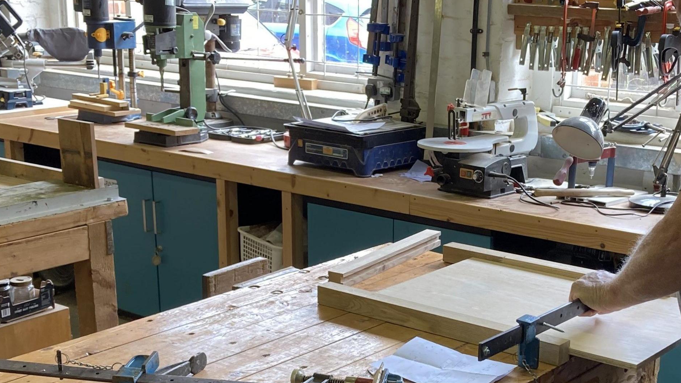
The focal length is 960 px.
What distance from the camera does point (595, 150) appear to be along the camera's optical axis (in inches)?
101

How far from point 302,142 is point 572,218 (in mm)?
1074

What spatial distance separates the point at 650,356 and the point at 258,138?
2.55 meters

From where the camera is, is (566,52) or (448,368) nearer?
(448,368)

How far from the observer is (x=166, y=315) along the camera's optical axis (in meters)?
1.82

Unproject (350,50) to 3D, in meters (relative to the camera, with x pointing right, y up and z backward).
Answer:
(0.05, 0.64, -4.42)

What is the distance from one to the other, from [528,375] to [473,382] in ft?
0.40

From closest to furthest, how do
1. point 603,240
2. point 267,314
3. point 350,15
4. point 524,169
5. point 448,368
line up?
point 448,368 < point 267,314 < point 603,240 < point 524,169 < point 350,15

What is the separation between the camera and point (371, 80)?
3697mm

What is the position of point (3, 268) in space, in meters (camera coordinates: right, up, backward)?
(-0.80, -0.19, -2.38)

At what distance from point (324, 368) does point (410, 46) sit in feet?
7.35

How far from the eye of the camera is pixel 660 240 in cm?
146

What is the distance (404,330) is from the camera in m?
1.73

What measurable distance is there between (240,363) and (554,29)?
2.11m

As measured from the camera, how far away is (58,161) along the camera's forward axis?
4.41 metres

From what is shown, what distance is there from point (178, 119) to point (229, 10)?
1.60 ft

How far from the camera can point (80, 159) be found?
8.81 ft

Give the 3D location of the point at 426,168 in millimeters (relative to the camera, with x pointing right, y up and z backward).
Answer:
(304, 81, -3353)

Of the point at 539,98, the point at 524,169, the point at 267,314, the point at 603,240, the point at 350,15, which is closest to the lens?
the point at 267,314

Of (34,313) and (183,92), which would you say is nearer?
(34,313)

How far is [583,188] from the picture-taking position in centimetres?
295

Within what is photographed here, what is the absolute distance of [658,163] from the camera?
9.83 ft

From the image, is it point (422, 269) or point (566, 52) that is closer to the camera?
point (422, 269)
